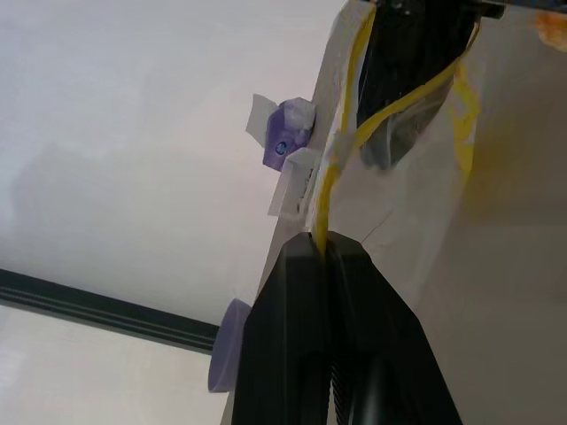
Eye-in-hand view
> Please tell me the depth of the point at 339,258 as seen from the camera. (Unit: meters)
It's about 0.073 m away.
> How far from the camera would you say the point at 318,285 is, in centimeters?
It's about 7.0 cm away.
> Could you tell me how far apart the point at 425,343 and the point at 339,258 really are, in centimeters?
About 2.2 cm, straight-line.
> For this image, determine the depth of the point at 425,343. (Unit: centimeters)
That's 6.3 cm.
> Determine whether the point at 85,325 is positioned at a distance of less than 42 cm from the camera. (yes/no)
No
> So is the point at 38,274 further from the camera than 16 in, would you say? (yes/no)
Yes
